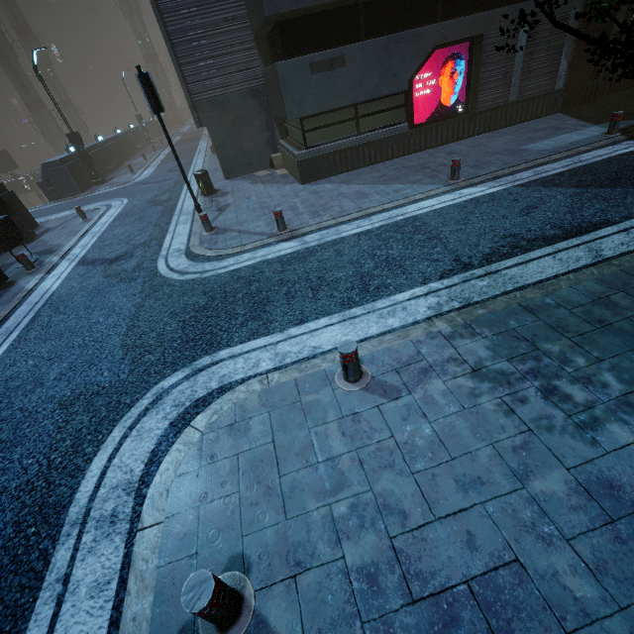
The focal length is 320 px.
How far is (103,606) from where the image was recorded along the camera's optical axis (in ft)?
8.95

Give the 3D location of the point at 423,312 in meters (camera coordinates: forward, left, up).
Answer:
(4.88, -1.64, 0.07)

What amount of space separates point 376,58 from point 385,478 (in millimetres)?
11883

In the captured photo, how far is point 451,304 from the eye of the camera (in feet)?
16.1

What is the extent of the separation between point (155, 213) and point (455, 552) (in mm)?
13809

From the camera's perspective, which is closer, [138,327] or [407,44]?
[138,327]

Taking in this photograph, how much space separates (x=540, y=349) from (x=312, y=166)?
970cm

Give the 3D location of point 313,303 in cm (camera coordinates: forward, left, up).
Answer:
(559, 6, 24)

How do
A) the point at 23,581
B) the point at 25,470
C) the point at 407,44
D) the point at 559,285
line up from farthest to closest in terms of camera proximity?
the point at 407,44
the point at 559,285
the point at 25,470
the point at 23,581

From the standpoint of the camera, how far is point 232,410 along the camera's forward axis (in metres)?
4.02

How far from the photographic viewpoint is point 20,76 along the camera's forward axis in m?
40.5

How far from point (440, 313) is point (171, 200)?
12947 millimetres

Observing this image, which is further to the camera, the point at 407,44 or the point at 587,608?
the point at 407,44

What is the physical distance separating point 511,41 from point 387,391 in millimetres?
13329

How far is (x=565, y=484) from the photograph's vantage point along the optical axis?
2.70m

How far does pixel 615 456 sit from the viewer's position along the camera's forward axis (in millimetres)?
2795

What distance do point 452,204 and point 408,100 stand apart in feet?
18.1

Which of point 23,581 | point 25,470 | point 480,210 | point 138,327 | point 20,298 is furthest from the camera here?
point 20,298

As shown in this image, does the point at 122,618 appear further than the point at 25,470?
No

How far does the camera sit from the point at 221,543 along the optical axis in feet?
9.39

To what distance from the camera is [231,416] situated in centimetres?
395

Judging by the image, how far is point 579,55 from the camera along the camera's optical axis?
11.3 meters

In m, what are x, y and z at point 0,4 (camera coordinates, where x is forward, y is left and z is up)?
(43.78, 43.71, 43.17)
